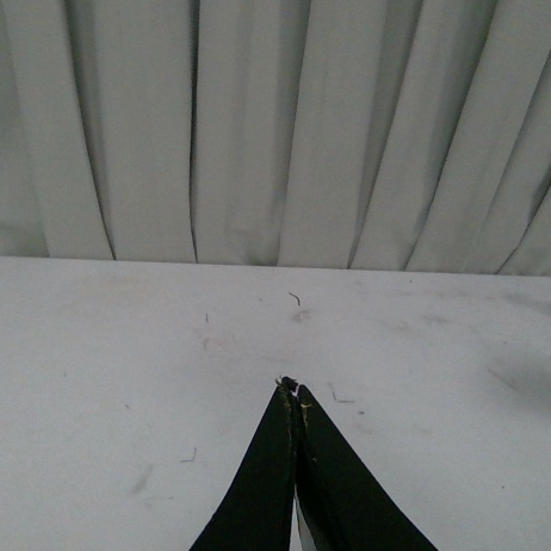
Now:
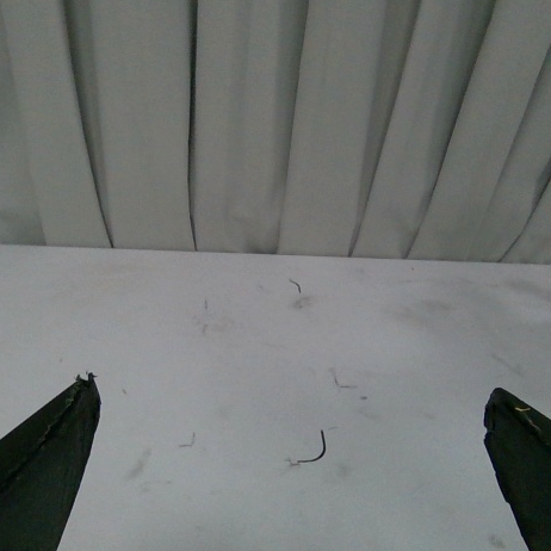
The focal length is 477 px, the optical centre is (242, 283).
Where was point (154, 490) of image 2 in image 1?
[156, 506]
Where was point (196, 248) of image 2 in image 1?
[197, 260]
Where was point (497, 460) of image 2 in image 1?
on the gripper
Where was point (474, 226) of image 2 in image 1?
[471, 239]
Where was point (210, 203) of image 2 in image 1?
[211, 217]
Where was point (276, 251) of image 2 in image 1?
[276, 263]
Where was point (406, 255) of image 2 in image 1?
[404, 267]
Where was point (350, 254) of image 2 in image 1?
[348, 266]
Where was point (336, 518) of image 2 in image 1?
hidden
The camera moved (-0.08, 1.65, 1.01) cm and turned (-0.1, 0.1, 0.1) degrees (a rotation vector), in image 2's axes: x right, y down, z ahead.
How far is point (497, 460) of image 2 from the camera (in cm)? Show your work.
In image 1: it moves with the camera, so can't triangulate
Depth: about 9.6 cm
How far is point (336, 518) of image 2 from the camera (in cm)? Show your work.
In image 1: hidden, so can't triangulate
Depth: about 34.8 cm
